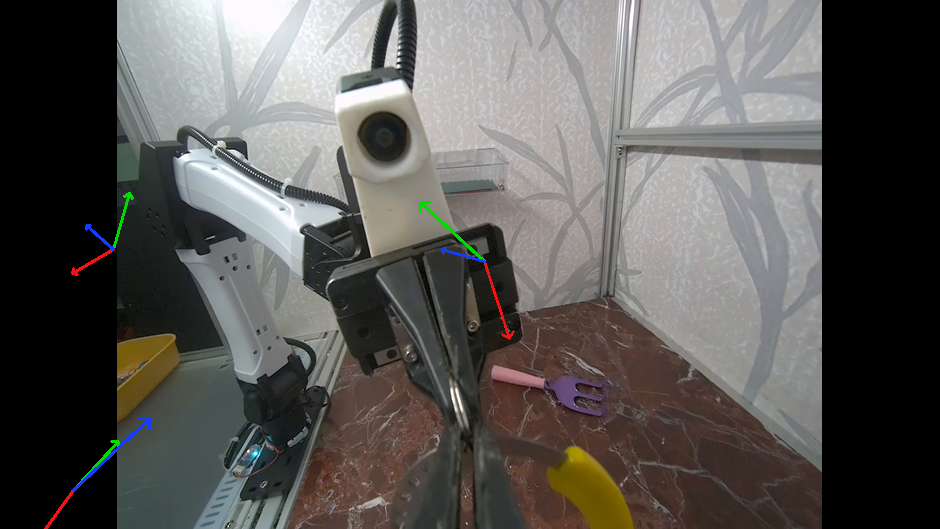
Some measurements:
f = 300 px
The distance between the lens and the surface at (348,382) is 24.7 inches.
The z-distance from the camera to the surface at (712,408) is 19.3 inches.
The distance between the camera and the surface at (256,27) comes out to 22.7 inches.
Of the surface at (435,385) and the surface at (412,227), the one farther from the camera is the surface at (412,227).
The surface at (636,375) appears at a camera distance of 22.5 inches.
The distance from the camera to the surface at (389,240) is 6.7 inches.
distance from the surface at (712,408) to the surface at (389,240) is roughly 23.4 inches
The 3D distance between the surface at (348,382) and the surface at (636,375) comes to 22.8 inches.
